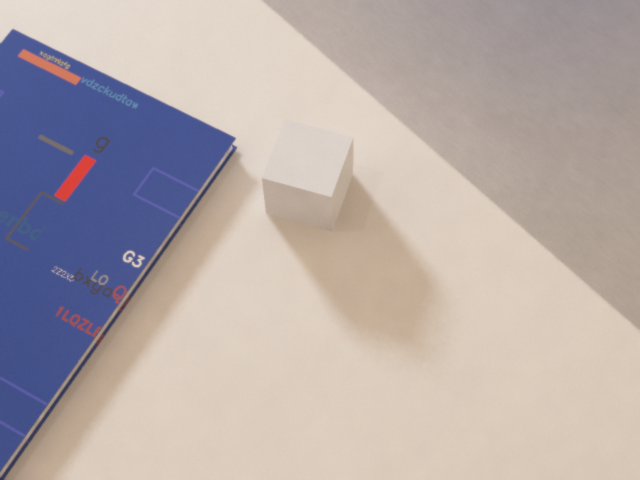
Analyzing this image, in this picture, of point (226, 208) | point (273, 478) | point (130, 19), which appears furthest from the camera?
point (130, 19)

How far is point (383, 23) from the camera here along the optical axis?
1728mm

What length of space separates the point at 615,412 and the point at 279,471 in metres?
0.147

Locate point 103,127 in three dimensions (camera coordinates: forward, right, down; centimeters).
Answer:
(62.8, -10.3, -5.4)

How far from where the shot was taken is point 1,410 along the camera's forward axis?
1.844 ft

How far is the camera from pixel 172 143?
2.043 ft

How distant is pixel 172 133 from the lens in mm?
625

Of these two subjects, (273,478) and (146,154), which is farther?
(146,154)

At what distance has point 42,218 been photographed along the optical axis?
0.605m

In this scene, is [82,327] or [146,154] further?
[146,154]

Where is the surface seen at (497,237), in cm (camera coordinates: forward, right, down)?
(60.8, 8.2, -0.1)

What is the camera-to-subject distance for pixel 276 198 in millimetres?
600

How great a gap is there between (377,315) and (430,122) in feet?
3.564

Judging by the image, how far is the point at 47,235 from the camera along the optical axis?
1.972 feet

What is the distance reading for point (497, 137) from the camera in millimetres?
1643

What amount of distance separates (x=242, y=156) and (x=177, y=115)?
3.7 centimetres

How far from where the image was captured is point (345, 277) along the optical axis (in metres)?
0.600

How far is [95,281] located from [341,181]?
12.0 cm

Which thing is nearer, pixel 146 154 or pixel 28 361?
pixel 28 361

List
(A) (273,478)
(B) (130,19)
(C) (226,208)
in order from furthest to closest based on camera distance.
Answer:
1. (B) (130,19)
2. (C) (226,208)
3. (A) (273,478)

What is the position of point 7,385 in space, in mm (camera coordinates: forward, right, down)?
(567, -135, 63)

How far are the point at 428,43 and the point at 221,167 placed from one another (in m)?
1.125

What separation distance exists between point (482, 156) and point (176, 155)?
3.441ft
